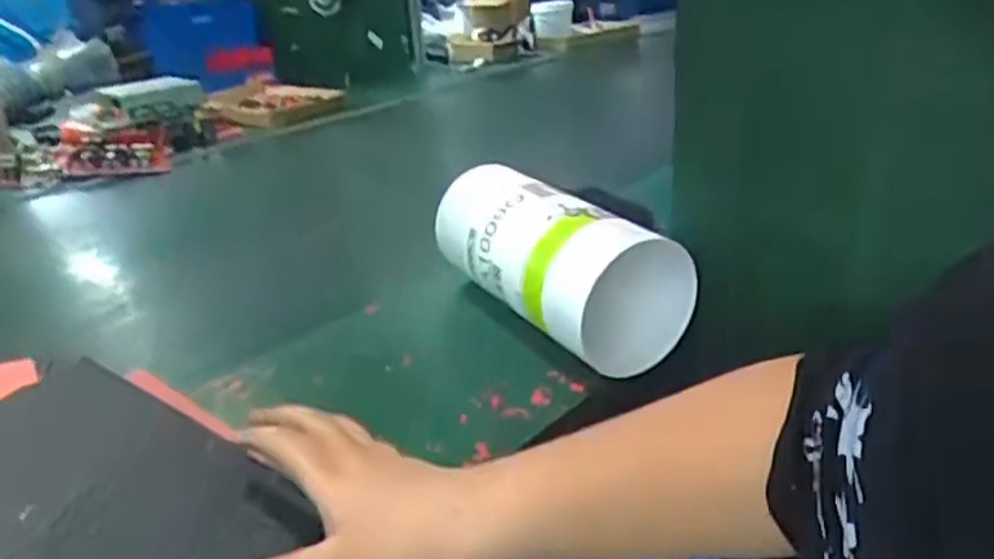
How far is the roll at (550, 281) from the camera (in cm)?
74.8
